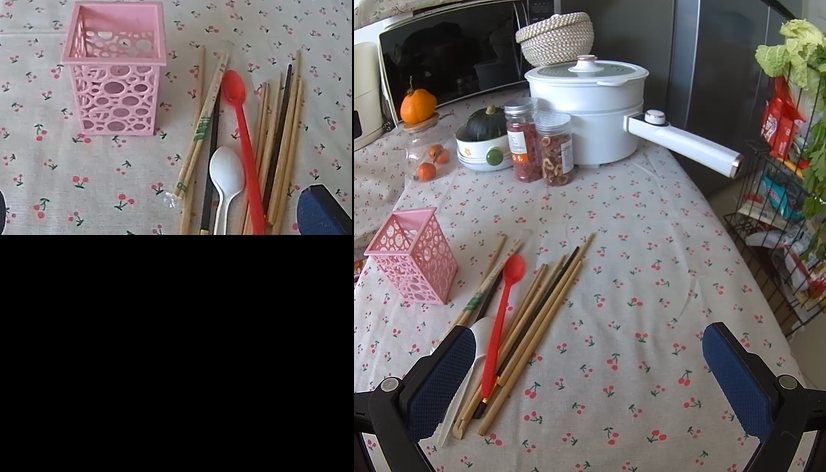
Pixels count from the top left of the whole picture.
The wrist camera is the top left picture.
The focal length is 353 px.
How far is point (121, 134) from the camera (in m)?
0.326
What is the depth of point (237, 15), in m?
0.459
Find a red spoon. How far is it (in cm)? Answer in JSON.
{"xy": [245, 142], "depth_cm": 31.3}
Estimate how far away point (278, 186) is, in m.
0.288
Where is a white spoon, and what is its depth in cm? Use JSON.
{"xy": [225, 200], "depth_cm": 28.2}
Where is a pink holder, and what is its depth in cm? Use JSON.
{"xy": [116, 71], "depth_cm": 26.5}
